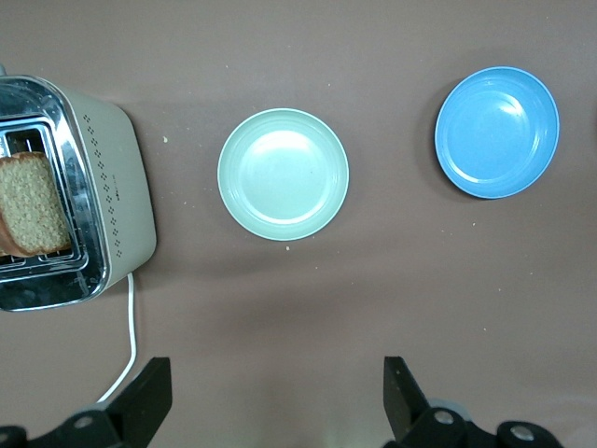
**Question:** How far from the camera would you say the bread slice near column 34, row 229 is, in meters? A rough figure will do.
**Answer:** 0.37 m

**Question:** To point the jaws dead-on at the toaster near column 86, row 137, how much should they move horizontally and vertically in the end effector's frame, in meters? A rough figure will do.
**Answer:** Left: 0.23 m; up: 0.14 m

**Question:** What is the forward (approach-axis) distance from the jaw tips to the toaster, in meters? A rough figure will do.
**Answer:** 0.24 m

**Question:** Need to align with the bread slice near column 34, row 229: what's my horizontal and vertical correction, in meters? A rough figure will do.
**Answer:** Left: 0.27 m; up: 0.04 m

